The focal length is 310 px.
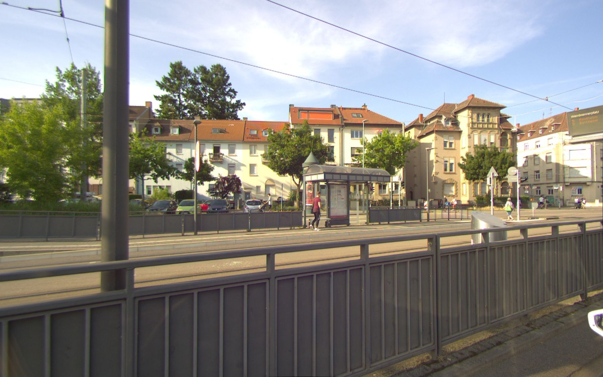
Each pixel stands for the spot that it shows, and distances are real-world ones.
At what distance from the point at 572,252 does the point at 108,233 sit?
42.1 feet

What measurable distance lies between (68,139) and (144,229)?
45.8ft

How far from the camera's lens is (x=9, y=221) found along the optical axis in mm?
9947

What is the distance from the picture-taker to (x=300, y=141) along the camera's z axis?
36121 millimetres

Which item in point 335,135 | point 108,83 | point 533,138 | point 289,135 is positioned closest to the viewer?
point 108,83

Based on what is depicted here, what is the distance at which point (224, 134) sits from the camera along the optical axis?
48.0 metres

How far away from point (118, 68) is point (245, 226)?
42.0 ft

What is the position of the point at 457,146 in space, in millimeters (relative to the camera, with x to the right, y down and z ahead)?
(25849, -7063, 51960)

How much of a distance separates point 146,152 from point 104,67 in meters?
25.2

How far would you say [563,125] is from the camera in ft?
26.1

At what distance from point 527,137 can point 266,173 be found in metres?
61.0

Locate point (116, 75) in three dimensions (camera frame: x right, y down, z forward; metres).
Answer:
(-0.85, -0.50, 1.40)

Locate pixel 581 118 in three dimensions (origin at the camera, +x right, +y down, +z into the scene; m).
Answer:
(6.89, -1.73, 7.67)

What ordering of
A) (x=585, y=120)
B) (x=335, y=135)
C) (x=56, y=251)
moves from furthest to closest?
(x=335, y=135)
(x=56, y=251)
(x=585, y=120)

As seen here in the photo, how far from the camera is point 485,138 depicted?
50.4 meters

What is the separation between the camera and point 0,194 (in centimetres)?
1849

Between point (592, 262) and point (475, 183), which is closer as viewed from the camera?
point (592, 262)

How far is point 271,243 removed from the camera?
10415mm

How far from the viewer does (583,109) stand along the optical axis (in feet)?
24.8

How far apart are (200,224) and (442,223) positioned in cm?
1226

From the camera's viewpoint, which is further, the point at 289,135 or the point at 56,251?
the point at 289,135

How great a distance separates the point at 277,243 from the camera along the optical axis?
1037cm

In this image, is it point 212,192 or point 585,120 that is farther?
point 212,192
